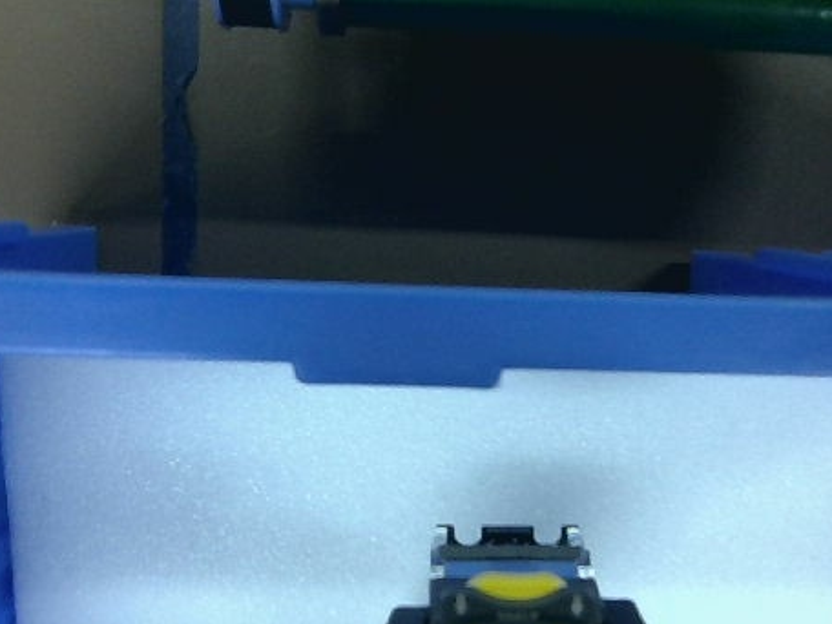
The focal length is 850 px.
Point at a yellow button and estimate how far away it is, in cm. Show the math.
Position in the image: (508, 586)
Edge pixels: (469, 586), (564, 586)
Size in pixels = 564 - 469 = 95 px
Physical size ≈ 1.7 cm
Depth = focal length * physical size / size in pixels = 850 * 1.7 / 95 = 15.2 cm
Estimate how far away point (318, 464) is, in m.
0.24
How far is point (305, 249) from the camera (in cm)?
25.6
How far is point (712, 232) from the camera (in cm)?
26.1
